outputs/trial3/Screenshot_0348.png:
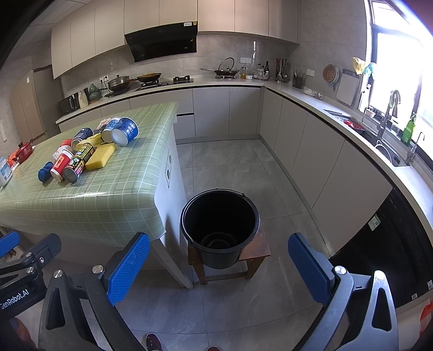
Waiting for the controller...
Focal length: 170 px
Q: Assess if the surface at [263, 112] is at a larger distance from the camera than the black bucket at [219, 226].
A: Yes.
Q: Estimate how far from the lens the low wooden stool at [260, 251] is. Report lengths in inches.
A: About 24.7 in from the camera.
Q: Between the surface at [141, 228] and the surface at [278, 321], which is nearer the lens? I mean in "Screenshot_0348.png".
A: The surface at [141, 228], I think.
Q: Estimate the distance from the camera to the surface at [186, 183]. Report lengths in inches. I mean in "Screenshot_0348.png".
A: Its depth is about 60.9 in.
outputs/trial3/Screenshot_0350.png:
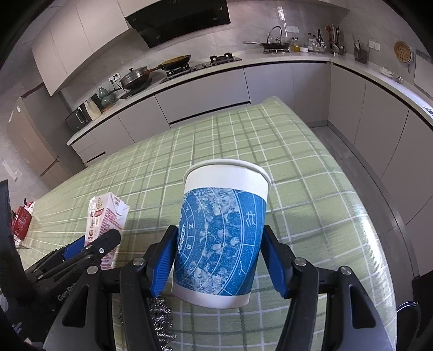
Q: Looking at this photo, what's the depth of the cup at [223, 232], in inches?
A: I'd estimate 3.4 in.
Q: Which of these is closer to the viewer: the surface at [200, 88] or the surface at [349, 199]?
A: Closer: the surface at [349, 199]
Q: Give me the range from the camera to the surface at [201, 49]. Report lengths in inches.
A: 49.6 in.
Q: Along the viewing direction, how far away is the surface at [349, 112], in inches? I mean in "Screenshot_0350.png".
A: 38.6 in from the camera.
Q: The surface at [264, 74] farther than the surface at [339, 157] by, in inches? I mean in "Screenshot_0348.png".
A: Estimated 40.2 in.
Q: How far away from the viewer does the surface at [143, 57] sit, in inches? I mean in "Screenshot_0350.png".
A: That's 49.1 in.
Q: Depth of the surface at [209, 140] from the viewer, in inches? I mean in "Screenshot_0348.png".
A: The surface at [209, 140] sits about 82.4 in away.
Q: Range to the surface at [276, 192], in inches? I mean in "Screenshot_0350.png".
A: 6.9 in or so.
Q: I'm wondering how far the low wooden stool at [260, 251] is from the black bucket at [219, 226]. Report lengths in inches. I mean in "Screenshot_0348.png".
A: Estimated: 7.7 in.
